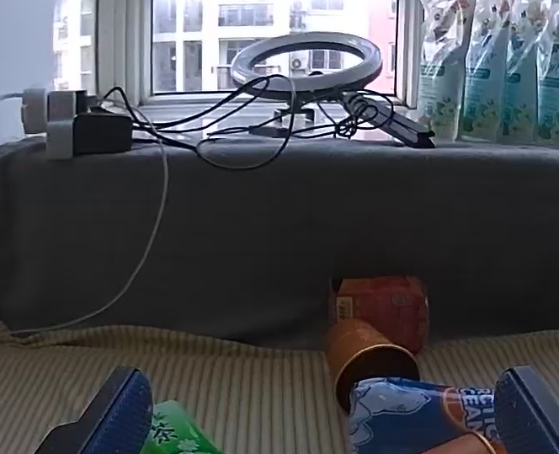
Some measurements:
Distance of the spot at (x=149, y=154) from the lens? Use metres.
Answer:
0.52 m
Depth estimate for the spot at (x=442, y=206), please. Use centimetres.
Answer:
53 cm
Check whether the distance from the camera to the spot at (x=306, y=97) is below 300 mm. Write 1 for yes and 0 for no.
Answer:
0
